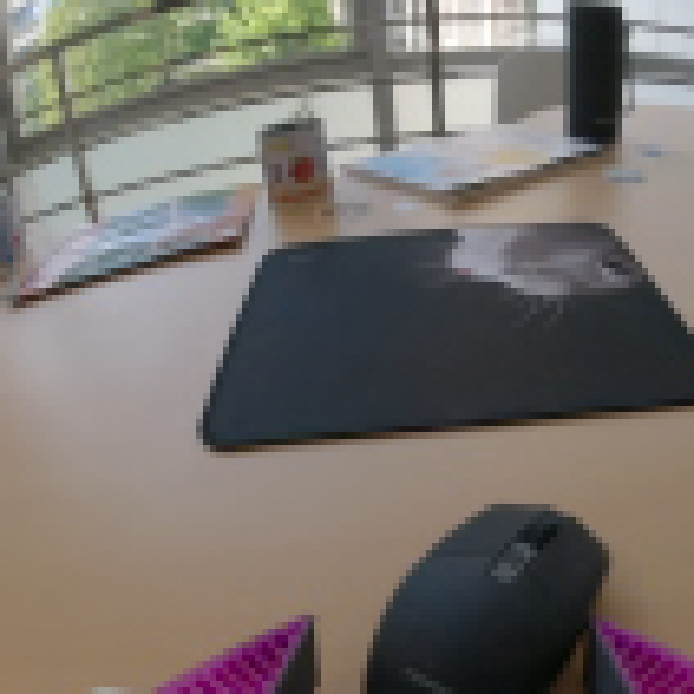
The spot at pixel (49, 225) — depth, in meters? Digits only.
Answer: 2.092
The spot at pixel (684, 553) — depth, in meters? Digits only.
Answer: 0.195
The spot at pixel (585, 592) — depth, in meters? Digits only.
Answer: 0.168
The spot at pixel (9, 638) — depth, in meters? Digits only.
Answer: 0.214
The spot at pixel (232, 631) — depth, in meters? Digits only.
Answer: 0.207
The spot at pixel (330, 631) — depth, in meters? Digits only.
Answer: 0.201
